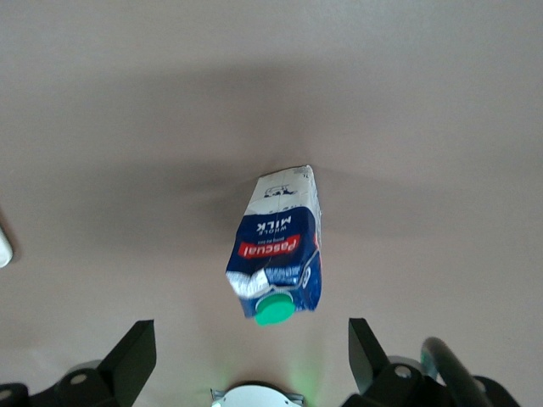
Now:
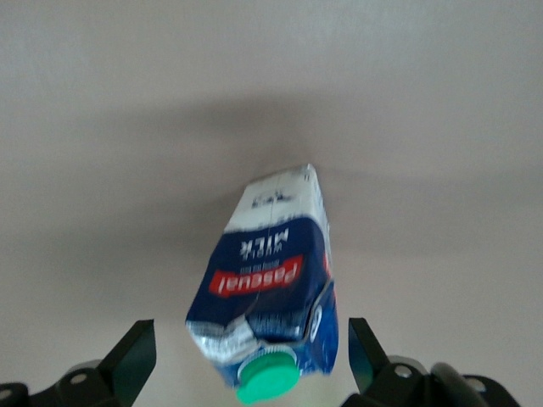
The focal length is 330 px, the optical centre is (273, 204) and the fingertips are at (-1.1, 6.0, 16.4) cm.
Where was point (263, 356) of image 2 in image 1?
[273, 295]
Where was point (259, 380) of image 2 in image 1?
[269, 310]
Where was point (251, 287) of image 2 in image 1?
[265, 253]
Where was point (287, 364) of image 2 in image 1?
[287, 301]
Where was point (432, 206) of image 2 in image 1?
[403, 200]
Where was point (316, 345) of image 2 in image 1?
[305, 291]
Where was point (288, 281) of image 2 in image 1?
[290, 250]
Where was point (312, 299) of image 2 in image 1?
[304, 262]
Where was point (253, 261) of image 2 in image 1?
[266, 236]
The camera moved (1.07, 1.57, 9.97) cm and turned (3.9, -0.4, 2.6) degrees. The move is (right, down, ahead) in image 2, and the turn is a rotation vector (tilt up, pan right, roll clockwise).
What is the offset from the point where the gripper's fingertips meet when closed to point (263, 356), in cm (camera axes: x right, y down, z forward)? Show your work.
Match in image 1: (273, 295)
Lens distortion: small
With the camera's turn undone = (273, 295) rotated by (-3.9, 0.4, -2.6) degrees = (280, 320)
Disparity in y = 320 - 356 = -36 px
Pixels from centre = 320 - 204 = 116 px
Depth = (focal length * move down - pixels from centre * move ahead) / disparity = (330 * 1.57 - 116 * 9.97) / (-36) = (518.1 - 1156.52) / (-36) = -638.42 / (-36) = 17.7 cm
Right of the camera = (x - centre x) * depth / focal length = (263 - 273) * 17.7 / 330 = -0.5 cm
Down from the camera = (y - centre y) * depth / focal length = (356 - 204) * 17.7 / 330 = 8.2 cm
From the fingertips = (right, down, depth) - fingertips = (-0.5, 8.2, 17.7) - (-1.1, 6.0, 16.4) = (0.6, 2.2, 1.3) cm
Between the fingers? no
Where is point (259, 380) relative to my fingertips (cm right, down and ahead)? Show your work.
Match in image 1: (269, 310)
Lens distortion: small
With the camera's turn undone = (269, 310) rotated by (-3.9, 0.4, -2.6) degrees = (277, 335)
Disparity in y = 335 - 380 = -45 px
Pixels from centre = 335 - 204 = 131 px
Depth = (focal length * move down - pixels from centre * move ahead) / disparity = (330 * 1.57 - 131 * 9.97) / (-45) = (518.1 - 1306.07) / (-45) = -787.97 / (-45) = 17.5 cm
Right of the camera = (x - centre x) * depth / focal length = (259 - 273) * 17.5 / 330 = -0.7 cm
Down from the camera = (y - centre y) * depth / focal length = (380 - 204) * 17.5 / 330 = 9.3 cm
From the fingertips = (right, down, depth) - fingertips = (-0.7, 9.3, 17.5) - (-1.1, 6.0, 16.4) = (0.4, 3.3, 1.1) cm
Between the fingers? no
